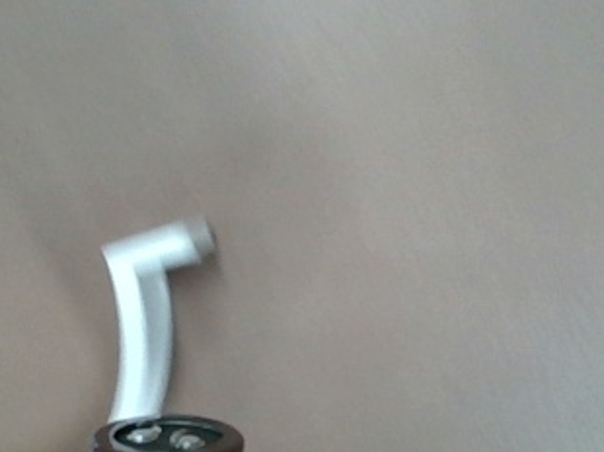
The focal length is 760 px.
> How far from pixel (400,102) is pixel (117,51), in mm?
Around 86 millimetres.
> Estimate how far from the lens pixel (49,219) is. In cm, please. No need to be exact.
24 centimetres.
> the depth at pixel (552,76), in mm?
Roughly 221 millimetres.
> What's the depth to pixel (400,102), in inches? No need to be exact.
Around 9 inches.
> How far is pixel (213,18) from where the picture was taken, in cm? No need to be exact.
The camera is 23 centimetres from pixel (213,18).
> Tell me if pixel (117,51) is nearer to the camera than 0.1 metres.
no
